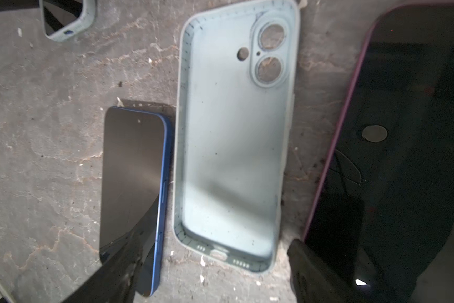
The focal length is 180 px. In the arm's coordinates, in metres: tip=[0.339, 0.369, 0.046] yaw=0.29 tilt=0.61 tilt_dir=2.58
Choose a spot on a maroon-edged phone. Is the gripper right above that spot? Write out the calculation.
Maroon-edged phone: at (397, 151)
Going straight down, the gripper lands at: (232, 222)
Error right in the picture: about 0.082 m
Error up in the picture: about 0.048 m
Picture right, in the arm's axes = (cos(yaw), sin(yaw)) = (cos(0.29), sin(0.29)) = (0.958, 0.286)
Picture up, in the arm's axes = (-sin(yaw), cos(yaw)) = (-0.286, 0.958)
Move = error right * picture right + error up * picture up = 0.082 * (0.958, 0.286) + 0.048 * (-0.286, 0.958) = (0.065, 0.069) m
Goal = tip + move = (0.339, 0.369) + (0.065, 0.069) = (0.404, 0.438) m
Distance to move = sqrt(0.065^2 + 0.069^2) = 0.095 m
Lined up (within 0.02 m)? 0.095 >= 0.02, so no
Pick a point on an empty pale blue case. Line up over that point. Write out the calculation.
Empty pale blue case: at (233, 140)
Going straight down, the gripper lands at: (232, 222)
Error right in the picture: about 0.001 m
Error up in the picture: about 0.054 m
Picture right, in the arm's axes = (cos(yaw), sin(yaw)) = (cos(0.29), sin(0.29)) = (0.958, 0.286)
Picture up, in the arm's axes = (-sin(yaw), cos(yaw)) = (-0.286, 0.958)
Move = error right * picture right + error up * picture up = 0.001 * (0.958, 0.286) + 0.054 * (-0.286, 0.958) = (-0.014, 0.052) m
Goal = tip + move = (0.339, 0.369) + (-0.014, 0.052) = (0.325, 0.421) m
Distance to move = sqrt((-0.014)^2 + 0.052^2) = 0.054 m
Already lined up (within 0.02 m)? 0.054 >= 0.02, so no
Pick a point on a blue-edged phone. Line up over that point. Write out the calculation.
Blue-edged phone: at (135, 184)
Going straight down, the gripper lands at: (232, 222)
Error right in the picture: about -0.084 m
Error up in the picture: about 0.019 m
Picture right, in the arm's axes = (cos(yaw), sin(yaw)) = (cos(0.29), sin(0.29)) = (0.958, 0.286)
Picture up, in the arm's axes = (-sin(yaw), cos(yaw)) = (-0.286, 0.958)
Move = error right * picture right + error up * picture up = -0.084 * (0.958, 0.286) + 0.019 * (-0.286, 0.958) = (-0.086, -0.006) m
Goal = tip + move = (0.339, 0.369) + (-0.086, -0.006) = (0.253, 0.363) m
Distance to move = sqrt((-0.086)^2 + (-0.006)^2) = 0.086 m
Already lined up (within 0.02 m)? 0.086 >= 0.02, so no
